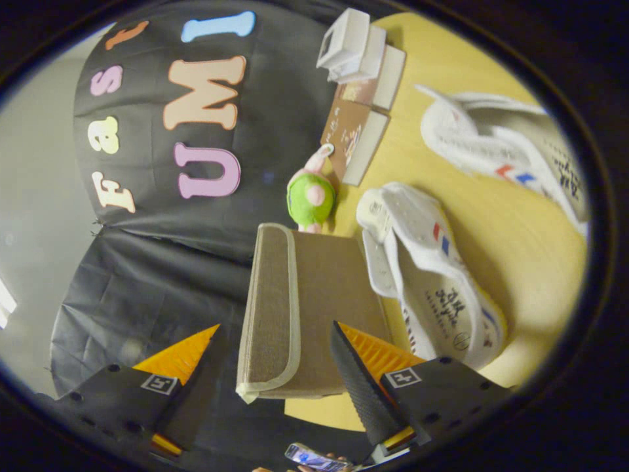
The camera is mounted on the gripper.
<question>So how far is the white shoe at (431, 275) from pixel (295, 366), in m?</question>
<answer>0.144 m.</answer>
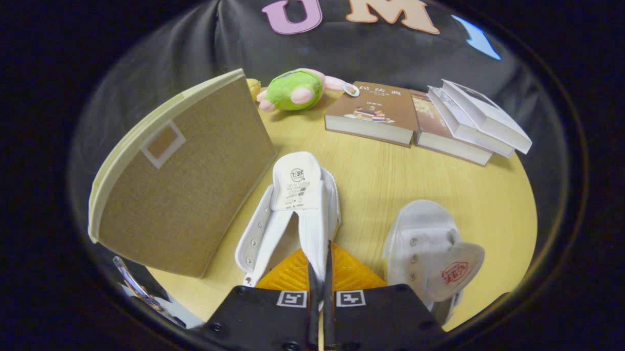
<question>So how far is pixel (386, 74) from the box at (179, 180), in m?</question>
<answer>0.784 m.</answer>
